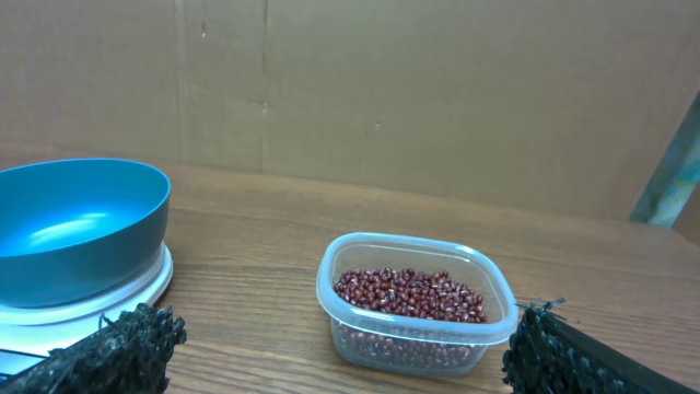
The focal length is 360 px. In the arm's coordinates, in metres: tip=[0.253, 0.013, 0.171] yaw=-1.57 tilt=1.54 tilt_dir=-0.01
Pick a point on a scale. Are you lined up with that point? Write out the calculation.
Scale: at (39, 329)
Where the gripper would land if lowered straight down: below the image
Gap right in the image ≈ -0.215 m
Gap up in the image ≈ 0.121 m
Image right, in the arm's axes = (cos(yaw), sin(yaw)) = (cos(-1.57), sin(-1.57)) = (0.001, -1.000)
Image up, in the arm's axes = (-sin(yaw), cos(yaw)) = (1.000, 0.001)
Move = gap right · image right + gap up · image up = -0.215 · (0.001, -1.000) + 0.121 · (1.000, 0.001) = (0.121, 0.215) m
Target = tip + move = (0.253, 0.013) + (0.121, 0.215) = (0.374, 0.228) m
Distance to move = √(0.121² + 0.215²) = 0.247 m
Lined up (within 0.02 m)? 0.247 ≥ 0.02, so no
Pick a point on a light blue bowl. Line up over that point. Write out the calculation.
Light blue bowl: at (83, 206)
Where the gripper would land if lowered straight down: below the image
Gap right in the image ≈ -0.258 m
Gap up in the image ≈ 0.247 m
Image right, in the arm's axes = (cos(yaw), sin(yaw)) = (cos(-1.57), sin(-1.57)) = (0.001, -1.000)
Image up, in the arm's axes = (-sin(yaw), cos(yaw)) = (1.000, 0.001)
Move = gap right · image right + gap up · image up = -0.258 · (0.001, -1.000) + 0.247 · (1.000, 0.001) = (0.247, 0.258) m
Target = tip + move = (0.253, 0.013) + (0.247, 0.258) = (0.500, 0.271) m
Distance to move = √(0.247² + 0.258²) = 0.357 m
Lined up already (within 0.02 m)? 0.357 ≥ 0.02, so no
